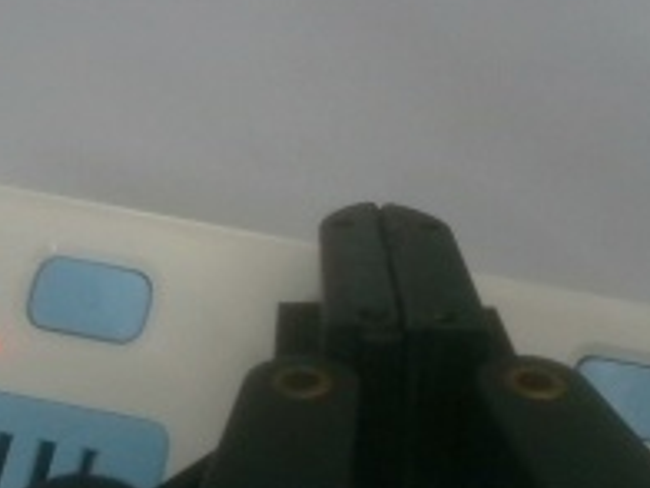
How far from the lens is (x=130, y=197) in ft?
0.47

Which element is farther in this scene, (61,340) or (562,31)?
(562,31)

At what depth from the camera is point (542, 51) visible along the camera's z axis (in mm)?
159

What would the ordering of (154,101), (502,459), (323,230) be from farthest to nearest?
(154,101), (323,230), (502,459)

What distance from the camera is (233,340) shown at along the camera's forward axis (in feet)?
0.36

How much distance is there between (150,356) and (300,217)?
4.9 cm

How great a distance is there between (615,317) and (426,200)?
0.05 metres

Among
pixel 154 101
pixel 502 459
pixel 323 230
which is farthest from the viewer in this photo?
pixel 154 101

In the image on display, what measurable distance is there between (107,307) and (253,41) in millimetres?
72

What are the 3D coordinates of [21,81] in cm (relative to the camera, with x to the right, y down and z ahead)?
(-6.3, -3.4, 14.7)

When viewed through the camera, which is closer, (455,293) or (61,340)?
(455,293)

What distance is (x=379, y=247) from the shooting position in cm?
9.5

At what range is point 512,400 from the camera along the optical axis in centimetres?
7.0

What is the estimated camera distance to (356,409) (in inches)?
2.72

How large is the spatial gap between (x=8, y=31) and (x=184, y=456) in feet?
0.33

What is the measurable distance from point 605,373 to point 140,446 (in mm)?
70

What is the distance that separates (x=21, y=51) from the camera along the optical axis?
0.15 metres

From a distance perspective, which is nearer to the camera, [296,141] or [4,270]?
[4,270]

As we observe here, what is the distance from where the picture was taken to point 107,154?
5.70 inches

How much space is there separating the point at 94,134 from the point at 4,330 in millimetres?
53

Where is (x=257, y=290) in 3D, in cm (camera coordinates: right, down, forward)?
(-1.1, 0.7, 11.1)

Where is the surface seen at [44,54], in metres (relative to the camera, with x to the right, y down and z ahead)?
(-0.059, -0.040, 0.149)

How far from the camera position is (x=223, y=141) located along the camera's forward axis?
0.15 metres
